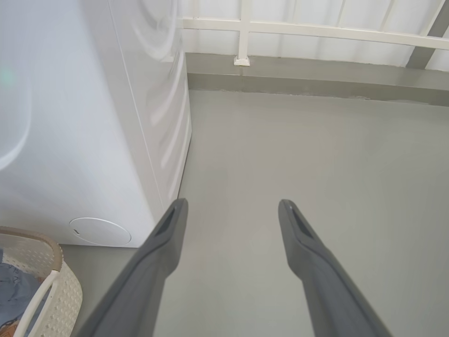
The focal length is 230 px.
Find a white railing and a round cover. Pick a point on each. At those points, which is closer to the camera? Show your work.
White railing: pixel (347, 32), depth ~ 95.0 cm
Round cover: pixel (99, 230), depth ~ 42.1 cm
Depths: 42.1 < 95.0
Answer: round cover
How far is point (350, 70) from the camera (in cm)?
105.1
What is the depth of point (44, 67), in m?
0.21
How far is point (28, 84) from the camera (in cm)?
22.6
